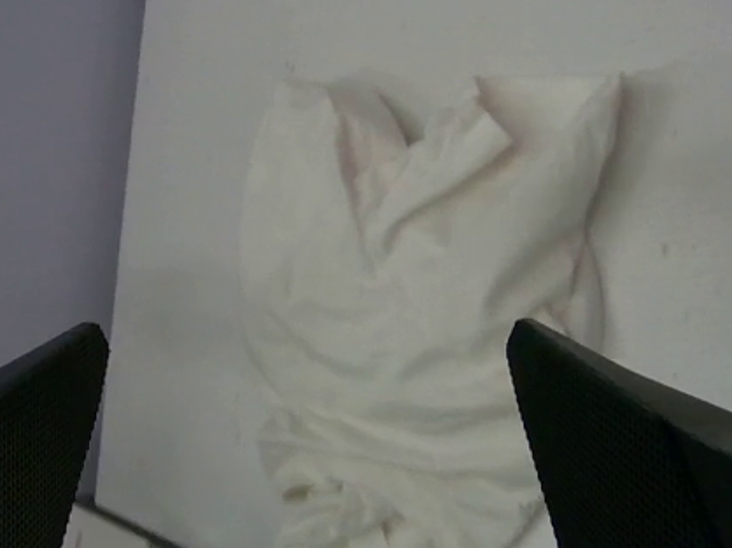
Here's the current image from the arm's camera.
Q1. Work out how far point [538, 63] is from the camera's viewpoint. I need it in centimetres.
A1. about 46.0 centimetres

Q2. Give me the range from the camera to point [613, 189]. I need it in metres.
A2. about 0.417 metres

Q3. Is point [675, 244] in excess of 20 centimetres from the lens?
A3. yes

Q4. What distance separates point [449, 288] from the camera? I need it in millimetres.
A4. about 422 millimetres

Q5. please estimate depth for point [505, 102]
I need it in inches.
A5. about 18.6 inches

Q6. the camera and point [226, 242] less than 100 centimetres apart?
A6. yes

